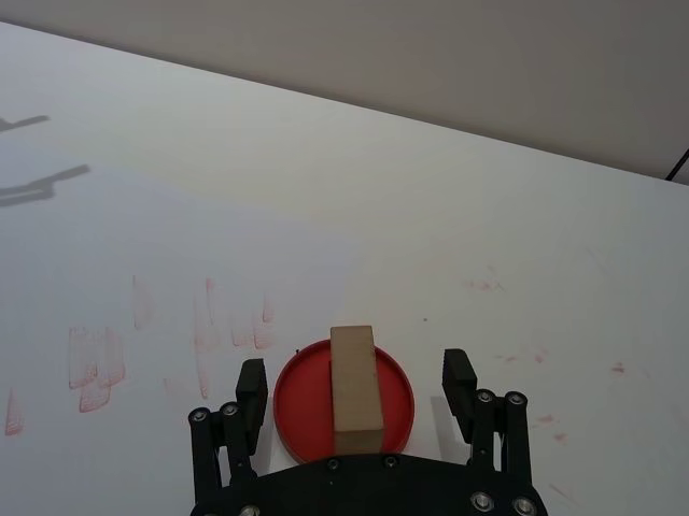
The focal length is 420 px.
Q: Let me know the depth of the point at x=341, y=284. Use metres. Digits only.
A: 0.255
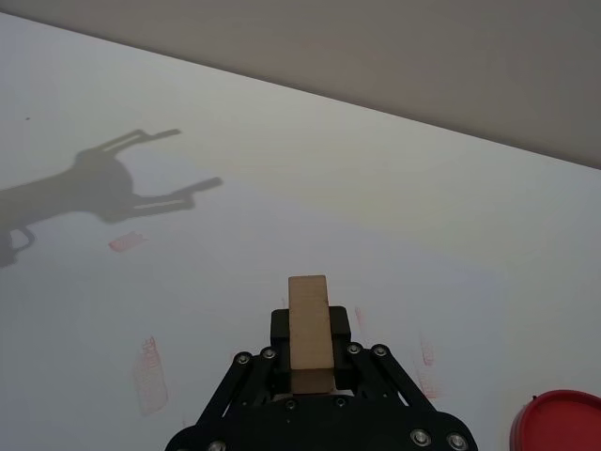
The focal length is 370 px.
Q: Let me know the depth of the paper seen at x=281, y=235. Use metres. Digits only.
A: 0.244
